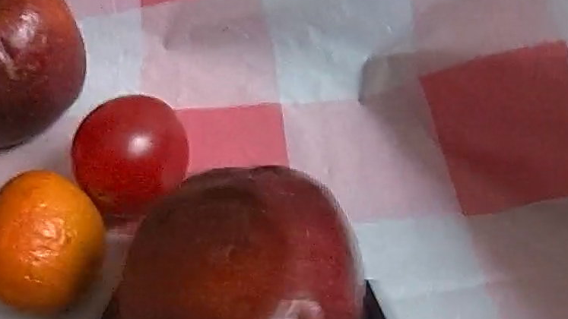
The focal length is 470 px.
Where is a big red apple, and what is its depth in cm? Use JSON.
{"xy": [242, 296], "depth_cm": 8.1}
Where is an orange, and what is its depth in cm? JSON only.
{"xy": [36, 239], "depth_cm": 10.7}
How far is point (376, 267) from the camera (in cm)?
13.6
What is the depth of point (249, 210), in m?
0.091
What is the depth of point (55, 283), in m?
0.111
